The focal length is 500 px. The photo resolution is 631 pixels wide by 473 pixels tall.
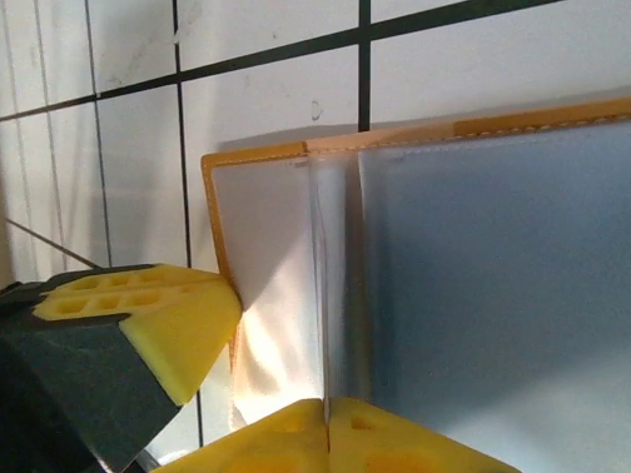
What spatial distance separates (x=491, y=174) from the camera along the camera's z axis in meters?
0.10

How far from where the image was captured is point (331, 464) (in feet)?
0.22

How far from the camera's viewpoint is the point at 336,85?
13.1 centimetres

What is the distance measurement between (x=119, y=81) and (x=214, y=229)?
0.364 feet

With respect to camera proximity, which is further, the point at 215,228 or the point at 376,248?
the point at 215,228

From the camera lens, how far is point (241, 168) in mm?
162

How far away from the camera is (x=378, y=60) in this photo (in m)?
0.12

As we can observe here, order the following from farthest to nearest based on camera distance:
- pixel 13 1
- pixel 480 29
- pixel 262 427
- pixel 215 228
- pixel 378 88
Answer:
pixel 13 1 → pixel 215 228 → pixel 378 88 → pixel 480 29 → pixel 262 427

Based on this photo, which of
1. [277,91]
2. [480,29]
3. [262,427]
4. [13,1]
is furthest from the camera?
[13,1]

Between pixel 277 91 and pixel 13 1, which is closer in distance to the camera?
pixel 277 91

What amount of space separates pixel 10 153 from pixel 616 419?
1.685 ft

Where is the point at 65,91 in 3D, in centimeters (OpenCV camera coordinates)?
(-15.4, -8.9, 30.5)

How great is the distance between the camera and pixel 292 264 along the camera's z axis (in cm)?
14.9

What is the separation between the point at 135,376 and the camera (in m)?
0.15

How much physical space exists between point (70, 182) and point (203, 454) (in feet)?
0.98

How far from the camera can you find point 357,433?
0.246 feet

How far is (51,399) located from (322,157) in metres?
0.11

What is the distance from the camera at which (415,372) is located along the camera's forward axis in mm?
117

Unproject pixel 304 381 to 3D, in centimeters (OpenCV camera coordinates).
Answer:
(-0.3, 4.4, 15.0)

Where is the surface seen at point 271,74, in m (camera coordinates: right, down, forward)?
(-0.014, -0.049, 0.151)

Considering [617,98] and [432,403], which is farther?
[432,403]

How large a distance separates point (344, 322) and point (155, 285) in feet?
0.24
